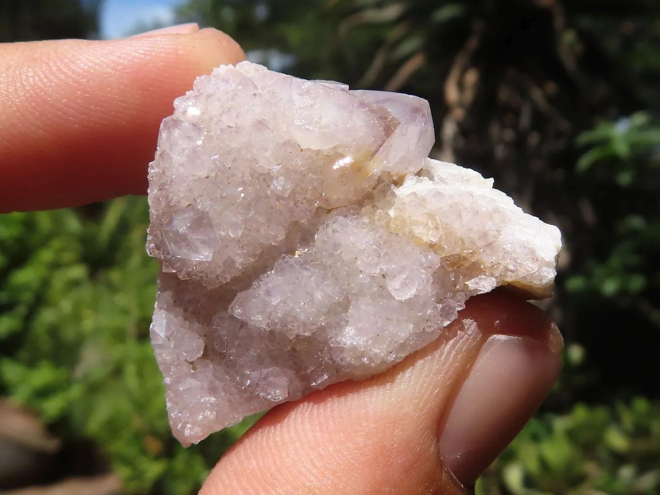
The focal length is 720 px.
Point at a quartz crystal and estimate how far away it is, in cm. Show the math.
Location: (312, 240)
Opposite edges: (160, 280), (504, 194)
Apparent size = sqrt((504 - 160)^2 + (280 - 194)^2) = 355 px
Actual size: about 3.4 cm
Depth = focal length * actual size / apparent size = 720 * 3.4 / 355 = 6.9 cm
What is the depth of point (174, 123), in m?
0.068
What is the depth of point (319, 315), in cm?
6.9
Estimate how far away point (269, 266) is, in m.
0.071
